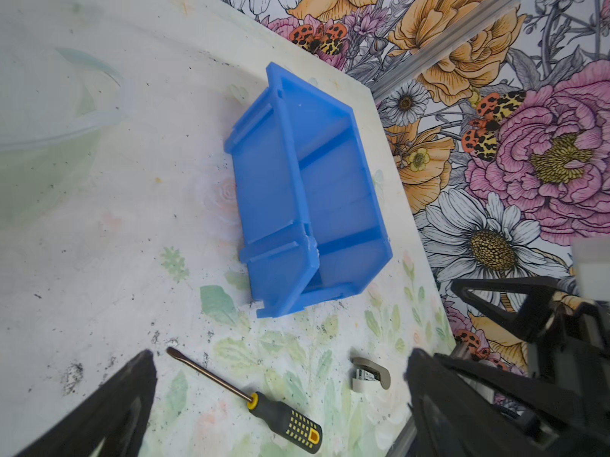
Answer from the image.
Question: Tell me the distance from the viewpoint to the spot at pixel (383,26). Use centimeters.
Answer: 60.6 centimeters

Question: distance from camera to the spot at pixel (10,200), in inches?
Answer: 6.9 inches

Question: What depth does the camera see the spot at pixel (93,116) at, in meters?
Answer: 0.228 meters

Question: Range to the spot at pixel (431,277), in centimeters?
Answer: 69.9 centimeters

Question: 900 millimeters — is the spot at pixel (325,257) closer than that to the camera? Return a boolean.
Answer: True

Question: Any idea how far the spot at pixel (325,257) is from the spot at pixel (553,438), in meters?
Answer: 0.265 meters

